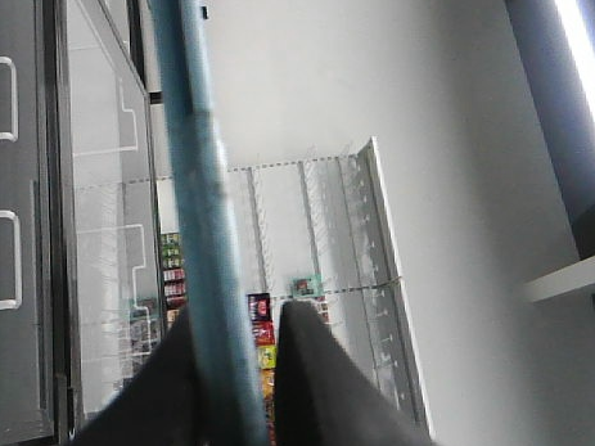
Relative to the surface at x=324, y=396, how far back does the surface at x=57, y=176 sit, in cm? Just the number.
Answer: 80.2
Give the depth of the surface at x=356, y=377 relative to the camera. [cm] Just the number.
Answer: 9.4
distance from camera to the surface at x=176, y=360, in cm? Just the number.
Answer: 9.3
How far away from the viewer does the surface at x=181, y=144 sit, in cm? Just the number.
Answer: 9.9
